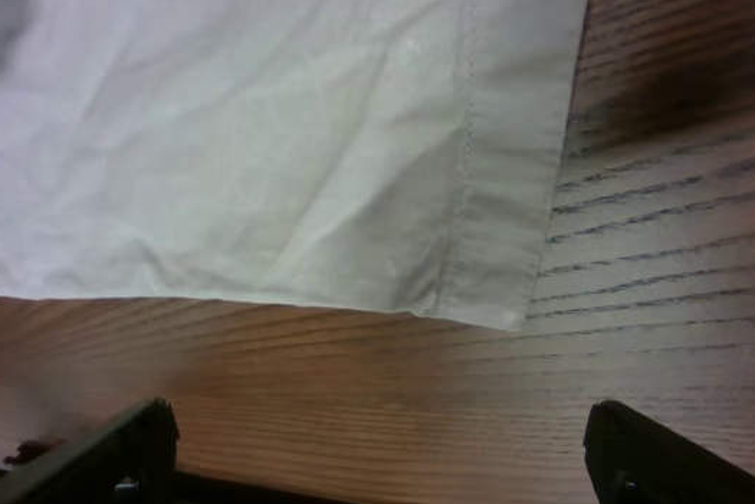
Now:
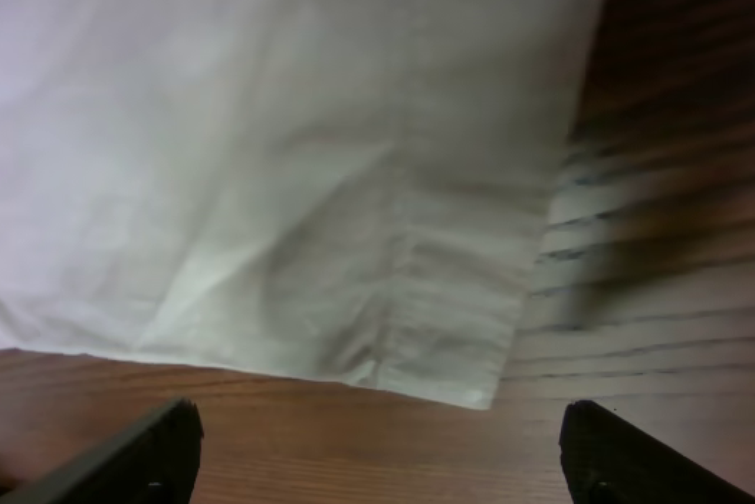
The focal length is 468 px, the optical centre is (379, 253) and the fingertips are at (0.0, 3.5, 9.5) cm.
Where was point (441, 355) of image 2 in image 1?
[486, 283]
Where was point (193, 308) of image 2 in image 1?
[305, 255]
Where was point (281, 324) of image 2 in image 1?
[369, 266]
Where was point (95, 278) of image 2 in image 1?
[233, 234]
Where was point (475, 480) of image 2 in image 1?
[505, 421]
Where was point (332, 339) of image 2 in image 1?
[407, 277]
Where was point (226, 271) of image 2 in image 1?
[333, 224]
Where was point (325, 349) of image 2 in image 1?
[400, 285]
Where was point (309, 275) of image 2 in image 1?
[394, 224]
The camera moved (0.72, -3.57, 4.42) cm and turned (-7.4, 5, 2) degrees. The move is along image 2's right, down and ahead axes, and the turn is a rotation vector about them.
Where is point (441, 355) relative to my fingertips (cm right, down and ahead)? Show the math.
Match in image 1: (486, 283)
Lens distortion: small
Corrected for the turn = (486, 283) rotated by (7.4, -5, -2) degrees = (444, 219)
Disparity in y = 219 - 355 = -136 px
Pixels from centre = 219 - 253 = -34 px
Depth = (focal length * move down - pixels from centre * move ahead) / disparity = (468 * (-3.57) - (-34) * 4.42) / (-136) = (-1670.76 - (-150.28)) / (-136) = -1520.48 / (-136) = 11.2 cm
Right of the camera = (x - centre x) * depth / focal length = (441 - 379) * 11.2 / 468 = 1.5 cm
Down from the camera = (y - centre y) * depth / focal length = (355 - 253) * 11.2 / 468 = 2.4 cm
From the fingertips = (right, down, depth) - fingertips = (1.5, 2.4, 11.2) - (0.0, 3.5, 9.5) = (1.5, -1.1, 1.7) cm
Between the fingers? no
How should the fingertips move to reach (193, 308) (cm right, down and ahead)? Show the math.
Match in image 1: (305, 255)
Lens distortion: small
Corrected for the turn = (305, 255) rotated by (7.4, -5, -2) degrees = (261, 197)
Disparity in y = 197 - 308 = -111 px
Pixels from centre = 197 - 253 = -56 px
Depth = (focal length * move down - pixels from centre * move ahead) / disparity = (468 * (-3.57) - (-56) * 4.42) / (-111) = (-1670.76 - (-247.52)) / (-111) = -1423.24 / (-111) = 12.8 cm
Right of the camera = (x - centre x) * depth / focal length = (193 - 379) * 12.8 / 468 = -5.1 cm
Down from the camera = (y - centre y) * depth / focal length = (308 - 253) * 12.8 / 468 = 1.5 cm
From the fingertips = (right, down, depth) - fingertips = (-5.1, 1.5, 12.8) - (0.0, 3.5, 9.5) = (-5.1, -2.0, 3.3) cm
Between the fingers? no
